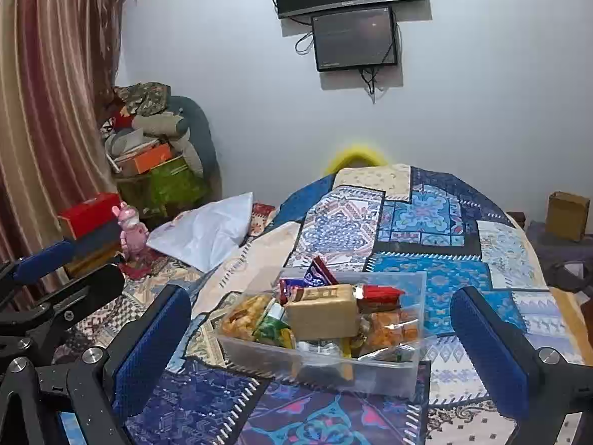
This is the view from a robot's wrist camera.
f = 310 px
[INFO] the tan wrapped block breadth (cm): 8.2
[INFO] which farther the tan wrapped block vs the cardboard box: cardboard box
